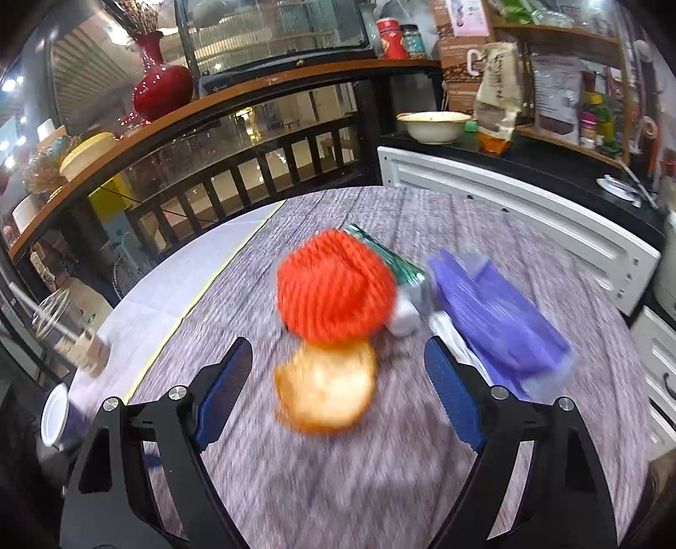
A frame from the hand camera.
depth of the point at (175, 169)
~0.978 m
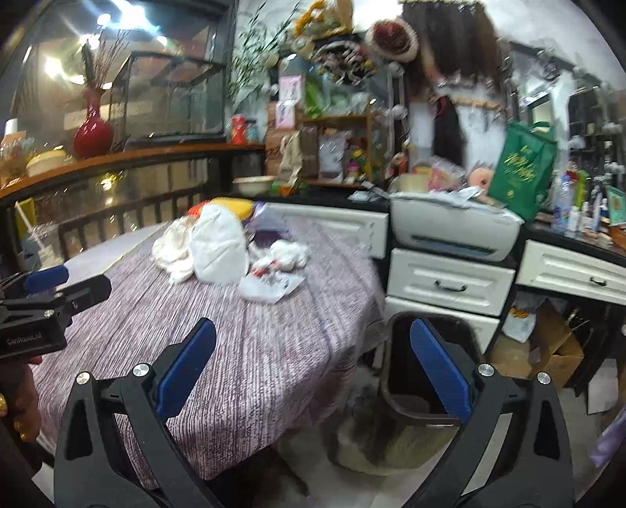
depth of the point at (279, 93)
~1.133 m
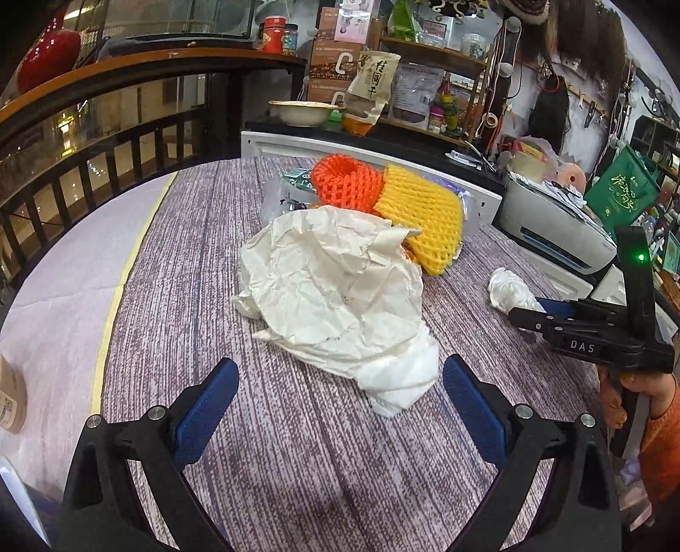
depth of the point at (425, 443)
~0.141 m
